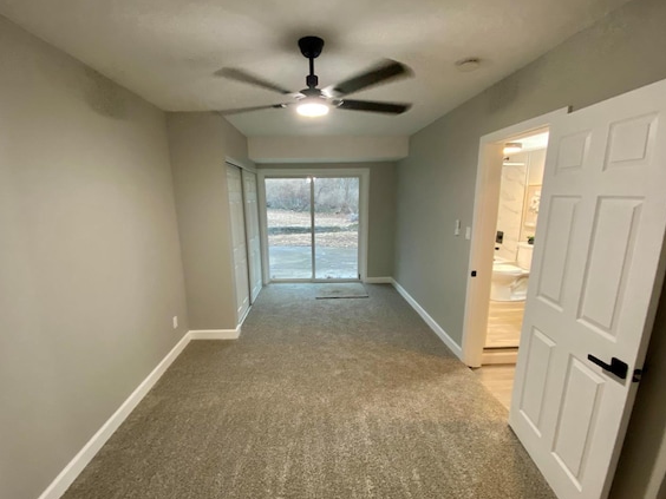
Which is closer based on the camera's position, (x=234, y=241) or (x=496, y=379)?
(x=496, y=379)

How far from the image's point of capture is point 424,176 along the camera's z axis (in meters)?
3.88

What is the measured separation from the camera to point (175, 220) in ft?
9.73

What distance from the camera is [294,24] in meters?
1.45

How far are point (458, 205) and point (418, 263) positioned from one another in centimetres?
131

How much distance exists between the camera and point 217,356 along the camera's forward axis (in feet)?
9.63

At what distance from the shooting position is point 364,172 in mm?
5183

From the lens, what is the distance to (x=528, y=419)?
186 centimetres

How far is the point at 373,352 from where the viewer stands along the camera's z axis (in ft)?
10.0

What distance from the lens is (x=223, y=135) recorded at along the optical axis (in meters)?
3.04

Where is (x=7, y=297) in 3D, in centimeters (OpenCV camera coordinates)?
(-148, 22, 129)

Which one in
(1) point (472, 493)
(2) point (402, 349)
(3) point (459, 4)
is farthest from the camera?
(2) point (402, 349)

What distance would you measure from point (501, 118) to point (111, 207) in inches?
113

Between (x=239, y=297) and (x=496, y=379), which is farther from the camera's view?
(x=239, y=297)

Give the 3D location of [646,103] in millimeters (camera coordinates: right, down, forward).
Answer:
(1161, -541, 1180)

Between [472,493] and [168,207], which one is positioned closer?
[472,493]

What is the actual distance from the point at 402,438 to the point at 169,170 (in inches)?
119

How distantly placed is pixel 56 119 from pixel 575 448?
316 centimetres

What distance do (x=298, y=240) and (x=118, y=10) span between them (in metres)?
4.37

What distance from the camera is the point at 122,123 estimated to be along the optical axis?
7.07 feet

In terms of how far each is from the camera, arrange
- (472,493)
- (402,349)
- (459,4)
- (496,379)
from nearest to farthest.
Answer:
(459,4)
(472,493)
(496,379)
(402,349)

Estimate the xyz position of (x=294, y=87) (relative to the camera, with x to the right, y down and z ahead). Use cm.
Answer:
(-30, -123, 231)

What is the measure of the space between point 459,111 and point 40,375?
11.8 ft
